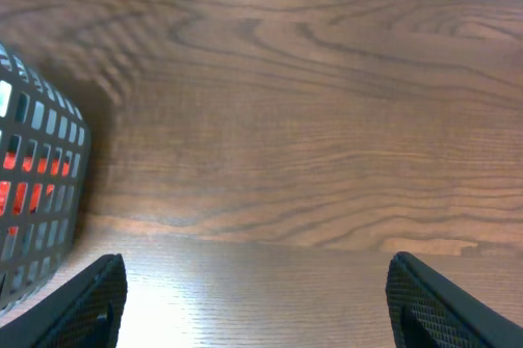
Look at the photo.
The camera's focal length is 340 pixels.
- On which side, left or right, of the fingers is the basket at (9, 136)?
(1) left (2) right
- (1) left
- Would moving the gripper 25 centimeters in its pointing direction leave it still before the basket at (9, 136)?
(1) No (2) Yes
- (1) No
